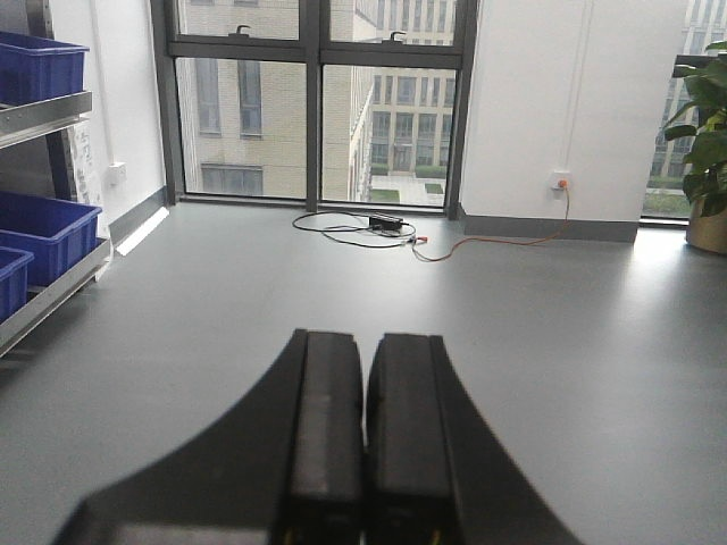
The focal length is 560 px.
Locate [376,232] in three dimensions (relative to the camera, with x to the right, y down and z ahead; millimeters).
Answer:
(99, -82, 2915)

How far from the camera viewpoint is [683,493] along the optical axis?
1.305 m

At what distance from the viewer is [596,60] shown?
2679 mm

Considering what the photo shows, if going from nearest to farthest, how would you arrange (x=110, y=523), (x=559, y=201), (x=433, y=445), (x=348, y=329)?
(x=110, y=523)
(x=433, y=445)
(x=348, y=329)
(x=559, y=201)

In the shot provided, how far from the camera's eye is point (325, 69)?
3.030 metres

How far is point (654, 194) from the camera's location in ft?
10.375

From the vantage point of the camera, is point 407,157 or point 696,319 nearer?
point 696,319

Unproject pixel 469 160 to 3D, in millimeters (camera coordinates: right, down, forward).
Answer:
(586, -457, 2917)

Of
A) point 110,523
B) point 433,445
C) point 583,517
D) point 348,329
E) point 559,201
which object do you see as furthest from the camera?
point 559,201

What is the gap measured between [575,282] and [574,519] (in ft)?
4.428

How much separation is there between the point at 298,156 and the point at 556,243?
4.872ft

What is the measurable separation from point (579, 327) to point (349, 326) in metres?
0.840

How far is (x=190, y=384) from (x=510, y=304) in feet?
4.071

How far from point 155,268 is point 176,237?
1.228ft

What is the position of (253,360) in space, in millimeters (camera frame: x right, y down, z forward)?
(-330, 358, 1757)

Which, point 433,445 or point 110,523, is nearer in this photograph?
point 110,523

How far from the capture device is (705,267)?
2642 mm

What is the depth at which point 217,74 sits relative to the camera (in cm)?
308.6

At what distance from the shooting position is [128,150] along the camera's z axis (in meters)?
2.709

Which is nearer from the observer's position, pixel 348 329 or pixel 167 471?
pixel 167 471

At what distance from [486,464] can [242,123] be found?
3235mm

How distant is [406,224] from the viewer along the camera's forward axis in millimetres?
3005

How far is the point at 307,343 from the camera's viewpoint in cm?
11.7
